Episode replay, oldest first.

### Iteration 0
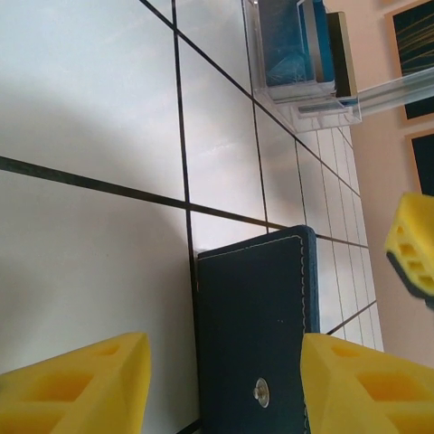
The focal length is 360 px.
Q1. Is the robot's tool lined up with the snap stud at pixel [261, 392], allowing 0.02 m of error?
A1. no

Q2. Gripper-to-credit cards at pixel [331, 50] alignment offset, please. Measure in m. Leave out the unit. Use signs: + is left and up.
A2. -0.093, 0.067


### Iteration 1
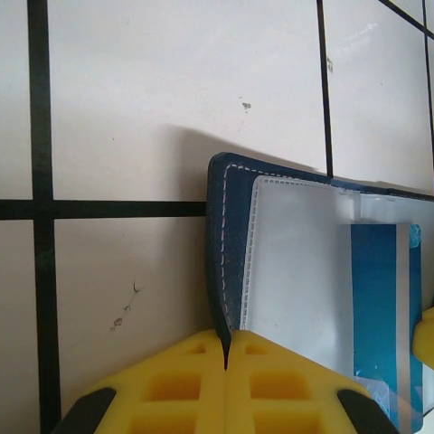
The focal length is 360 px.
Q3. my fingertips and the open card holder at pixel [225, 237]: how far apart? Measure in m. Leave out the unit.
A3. 0.031

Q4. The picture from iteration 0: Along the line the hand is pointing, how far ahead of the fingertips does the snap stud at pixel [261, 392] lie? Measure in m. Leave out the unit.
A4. 0.013

